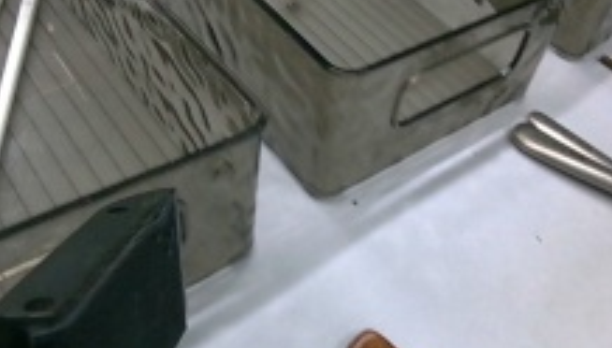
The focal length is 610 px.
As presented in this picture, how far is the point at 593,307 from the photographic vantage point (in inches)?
9.95

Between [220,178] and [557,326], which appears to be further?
[557,326]

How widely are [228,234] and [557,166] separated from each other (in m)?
0.17

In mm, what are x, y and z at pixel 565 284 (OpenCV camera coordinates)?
(115, 49, 259)

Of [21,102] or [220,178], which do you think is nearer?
[220,178]

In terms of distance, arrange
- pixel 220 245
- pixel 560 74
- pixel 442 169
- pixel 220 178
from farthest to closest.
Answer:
pixel 560 74, pixel 442 169, pixel 220 245, pixel 220 178

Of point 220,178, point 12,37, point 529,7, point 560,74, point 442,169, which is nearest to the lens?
point 220,178

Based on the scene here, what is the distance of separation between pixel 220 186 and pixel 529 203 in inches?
6.26

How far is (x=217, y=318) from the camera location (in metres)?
0.24

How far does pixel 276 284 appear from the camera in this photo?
249mm

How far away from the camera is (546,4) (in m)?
0.27

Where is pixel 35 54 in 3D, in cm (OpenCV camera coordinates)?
(-13.6, -6.0, 32.1)

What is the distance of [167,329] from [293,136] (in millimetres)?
181

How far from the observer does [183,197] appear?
19.9 centimetres

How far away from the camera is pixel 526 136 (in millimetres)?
309

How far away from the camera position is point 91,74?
1.030 ft

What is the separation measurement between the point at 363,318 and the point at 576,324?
0.09 meters

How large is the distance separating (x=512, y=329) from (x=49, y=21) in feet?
0.93

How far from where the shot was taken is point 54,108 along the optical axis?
298 millimetres

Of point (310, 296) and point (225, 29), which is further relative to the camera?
point (225, 29)

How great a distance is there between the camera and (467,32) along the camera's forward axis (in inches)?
9.57

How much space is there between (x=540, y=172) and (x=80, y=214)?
223 mm

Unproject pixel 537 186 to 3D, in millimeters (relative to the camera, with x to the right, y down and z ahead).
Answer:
(116, 6, 296)
